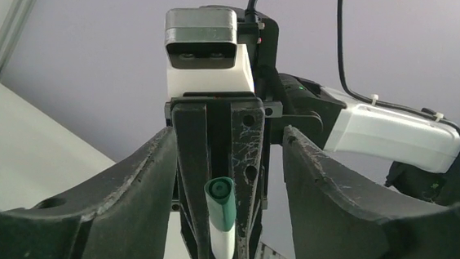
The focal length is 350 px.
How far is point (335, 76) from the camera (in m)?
0.744
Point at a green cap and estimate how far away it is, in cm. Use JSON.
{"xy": [219, 190], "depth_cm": 14.7}
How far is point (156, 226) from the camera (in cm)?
10.5
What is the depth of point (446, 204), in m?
0.407
